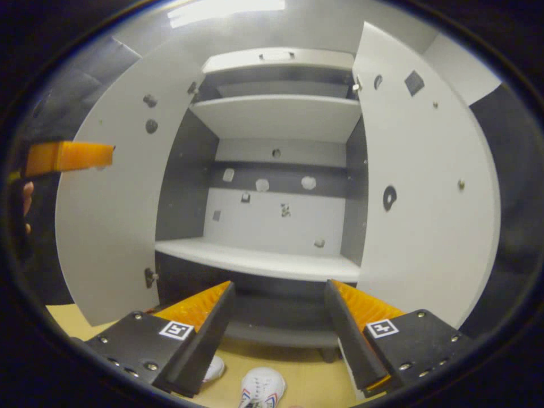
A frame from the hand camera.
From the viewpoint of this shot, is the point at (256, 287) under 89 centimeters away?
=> Yes.
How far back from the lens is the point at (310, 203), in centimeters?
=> 58.9
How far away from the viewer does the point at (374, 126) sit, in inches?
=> 10.9
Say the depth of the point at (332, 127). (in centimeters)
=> 49.6
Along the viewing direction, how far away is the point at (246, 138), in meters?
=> 0.661
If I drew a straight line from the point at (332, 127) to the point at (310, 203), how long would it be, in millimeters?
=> 292
